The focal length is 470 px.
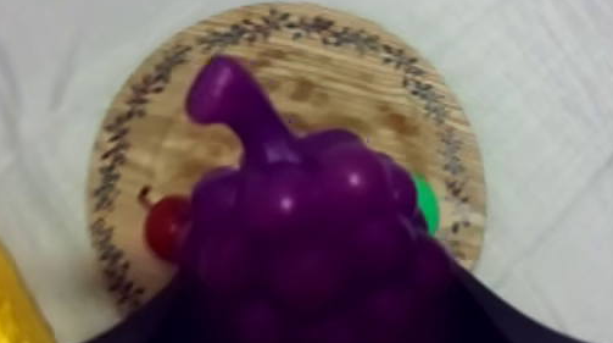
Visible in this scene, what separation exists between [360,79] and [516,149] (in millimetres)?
150

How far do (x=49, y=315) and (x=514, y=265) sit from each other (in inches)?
15.91

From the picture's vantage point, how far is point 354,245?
10.0cm

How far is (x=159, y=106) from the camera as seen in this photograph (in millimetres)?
377

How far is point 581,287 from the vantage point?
36.6 centimetres

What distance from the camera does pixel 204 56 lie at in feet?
1.25

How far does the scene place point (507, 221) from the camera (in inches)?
14.74

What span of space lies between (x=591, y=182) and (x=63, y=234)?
47.7 cm

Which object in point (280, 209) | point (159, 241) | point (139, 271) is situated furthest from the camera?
point (139, 271)

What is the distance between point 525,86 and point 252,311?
1.242 ft

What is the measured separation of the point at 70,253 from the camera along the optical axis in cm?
36.1

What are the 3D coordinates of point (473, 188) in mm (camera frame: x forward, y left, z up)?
(368, -136, -14)

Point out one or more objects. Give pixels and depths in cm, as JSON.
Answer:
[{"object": "wooden board", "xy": [301, 33], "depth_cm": 38.6}]

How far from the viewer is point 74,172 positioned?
1.223 feet

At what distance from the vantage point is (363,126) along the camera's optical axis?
1.260ft

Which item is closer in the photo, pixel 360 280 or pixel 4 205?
pixel 360 280

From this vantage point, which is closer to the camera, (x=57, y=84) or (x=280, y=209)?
(x=280, y=209)

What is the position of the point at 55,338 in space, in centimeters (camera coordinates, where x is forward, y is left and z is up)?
(34.9, 21.8, -14.4)
